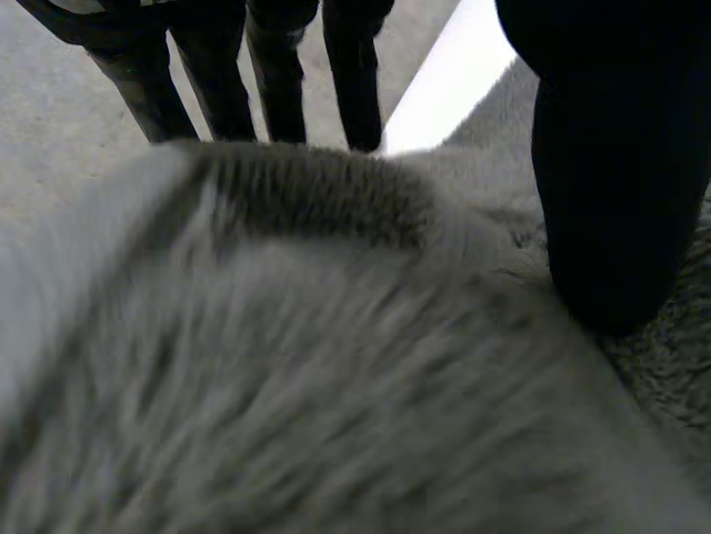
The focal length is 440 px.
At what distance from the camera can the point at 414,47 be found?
58.8cm

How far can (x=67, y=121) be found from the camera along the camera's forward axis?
17.96 inches

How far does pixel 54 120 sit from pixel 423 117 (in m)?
0.386

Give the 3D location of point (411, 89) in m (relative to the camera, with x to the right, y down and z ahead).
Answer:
(0.072, -0.237, 0.570)

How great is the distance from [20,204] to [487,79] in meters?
0.476

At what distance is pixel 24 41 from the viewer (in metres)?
0.436

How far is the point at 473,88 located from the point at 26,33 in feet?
1.462

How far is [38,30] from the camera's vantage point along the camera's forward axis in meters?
0.440

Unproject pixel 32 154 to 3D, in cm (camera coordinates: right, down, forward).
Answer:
(-33.6, -12.1, 44.9)

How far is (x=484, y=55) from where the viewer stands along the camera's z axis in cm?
40.0

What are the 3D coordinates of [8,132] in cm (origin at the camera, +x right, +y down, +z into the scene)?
(-35.4, -14.0, 43.9)

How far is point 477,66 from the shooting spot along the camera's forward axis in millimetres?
402

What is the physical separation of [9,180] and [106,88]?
13.7 cm

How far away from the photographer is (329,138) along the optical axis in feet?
1.835

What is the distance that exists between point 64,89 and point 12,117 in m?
0.057

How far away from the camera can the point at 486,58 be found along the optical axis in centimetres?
39.2

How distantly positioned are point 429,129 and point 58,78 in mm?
387

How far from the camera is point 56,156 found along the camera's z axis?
0.456 metres
